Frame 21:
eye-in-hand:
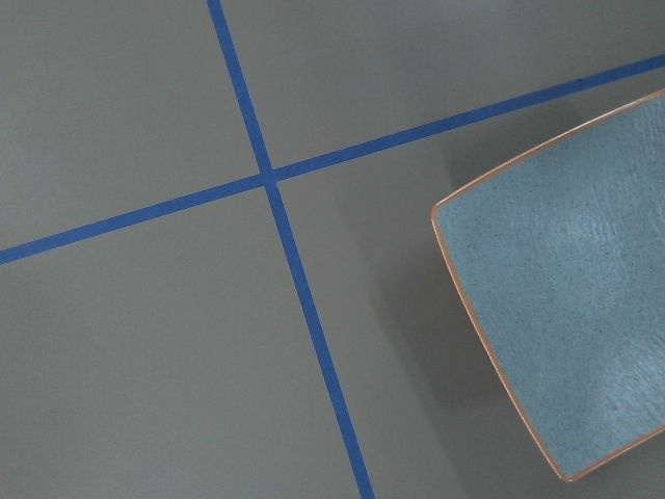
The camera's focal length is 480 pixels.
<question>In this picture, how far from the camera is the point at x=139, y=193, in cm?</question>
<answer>37.4</answer>
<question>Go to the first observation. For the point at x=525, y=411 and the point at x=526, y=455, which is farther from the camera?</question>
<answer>point at x=526, y=455</answer>
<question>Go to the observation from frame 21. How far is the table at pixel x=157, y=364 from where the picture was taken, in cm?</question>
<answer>36.7</answer>
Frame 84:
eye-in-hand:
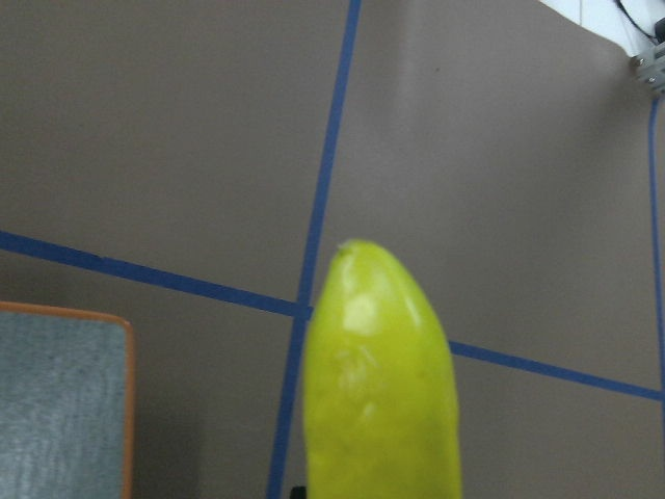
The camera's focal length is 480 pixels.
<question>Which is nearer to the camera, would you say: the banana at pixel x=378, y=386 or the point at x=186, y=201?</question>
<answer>banana at pixel x=378, y=386</answer>
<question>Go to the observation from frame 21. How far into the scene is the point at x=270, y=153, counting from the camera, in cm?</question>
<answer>38.1</answer>
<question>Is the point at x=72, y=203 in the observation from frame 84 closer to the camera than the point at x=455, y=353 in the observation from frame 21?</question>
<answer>yes</answer>
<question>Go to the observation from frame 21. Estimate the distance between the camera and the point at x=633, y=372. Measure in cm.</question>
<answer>34.2</answer>
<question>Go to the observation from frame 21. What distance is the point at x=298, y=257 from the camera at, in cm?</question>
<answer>37.8</answer>
